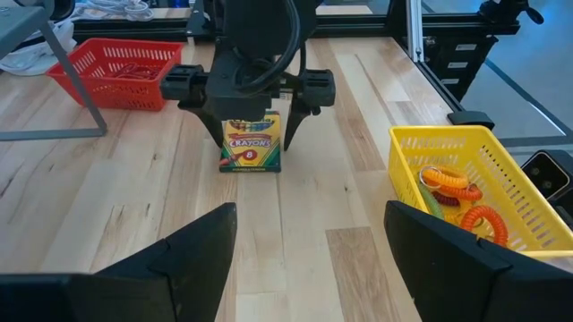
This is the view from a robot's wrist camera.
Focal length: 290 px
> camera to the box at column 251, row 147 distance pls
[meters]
Roughly 0.358 meters.
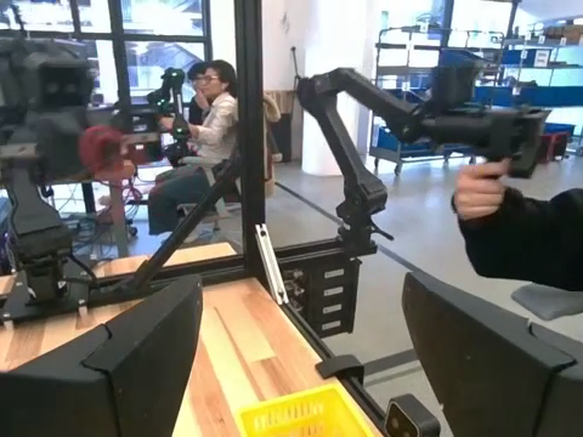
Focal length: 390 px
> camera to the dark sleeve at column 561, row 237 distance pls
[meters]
Roughly 0.535 meters.
